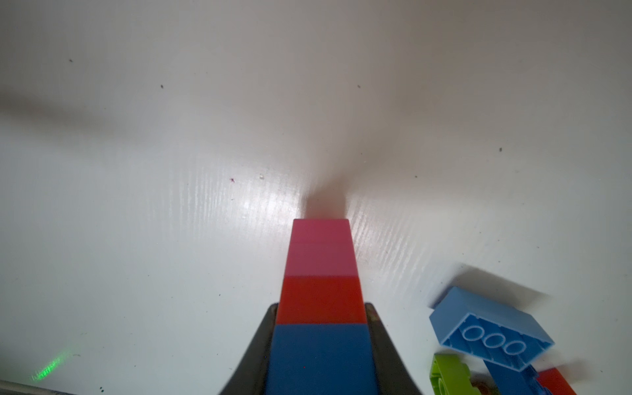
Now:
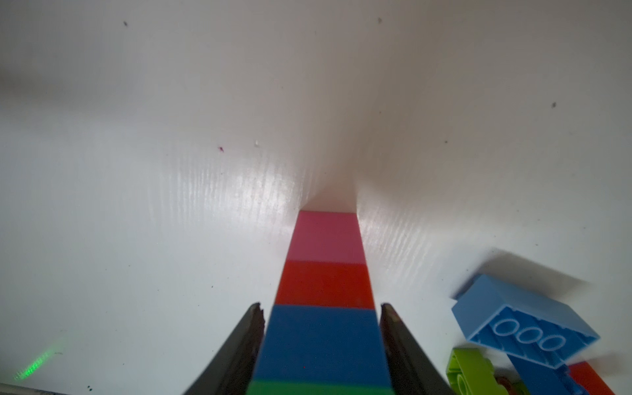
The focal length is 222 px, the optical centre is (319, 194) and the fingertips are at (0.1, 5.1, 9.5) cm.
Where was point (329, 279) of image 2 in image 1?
[324, 294]
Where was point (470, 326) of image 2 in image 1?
[443, 332]
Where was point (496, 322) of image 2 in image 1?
[464, 328]
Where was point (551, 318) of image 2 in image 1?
[511, 325]
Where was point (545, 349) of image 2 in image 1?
[510, 353]
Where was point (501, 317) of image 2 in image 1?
[468, 324]
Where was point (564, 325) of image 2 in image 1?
[522, 331]
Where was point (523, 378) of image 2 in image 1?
[496, 381]
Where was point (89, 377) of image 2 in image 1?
[102, 379]
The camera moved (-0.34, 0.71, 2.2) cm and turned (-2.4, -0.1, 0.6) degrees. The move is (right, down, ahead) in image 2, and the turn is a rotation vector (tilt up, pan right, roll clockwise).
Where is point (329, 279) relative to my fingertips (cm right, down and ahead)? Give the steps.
In image 1: (324, 294)
Lens distortion: small
Corrected for the turn = (324, 294) rotated by (2.4, 0.1, -0.6) degrees = (325, 283)
Disparity in x = 325 - 329 = -4 px, too small to triangulate
Depth by eye ≈ 7.9 cm
Right of the camera ≈ 0.4 cm
Down from the camera ≈ 2.8 cm
Offset = (right, down, depth) - fingertips = (0.4, 2.8, 7.9) - (0.1, 5.1, 9.5) = (0.3, -2.3, -1.6) cm
If I closed now, would that point be between the fingertips? no
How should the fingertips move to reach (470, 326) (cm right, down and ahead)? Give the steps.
In image 1: (443, 332)
Lens distortion: small
Corrected for the turn = (443, 332) rotated by (2.4, 0.1, -0.6) degrees = (442, 318)
Disparity in x = 442 - 470 = -28 px
Pixels from centre = 442 - 319 = 123 px
Depth = (focal length * move right - pixels from centre * move ahead) / disparity = (222 * (-0.34) - 123 * 2.2) / (-28) = (-75.48 - 270.6) / (-28) = -346.08 / (-28) = 12.4 cm
Right of the camera ≈ 8.5 cm
Down from the camera ≈ 6.9 cm
Offset = (right, down, depth) - fingertips = (8.5, 6.9, 12.4) - (0.1, 5.1, 9.5) = (8.4, 1.8, 2.9) cm
If I closed now, would that point be between the fingertips? no
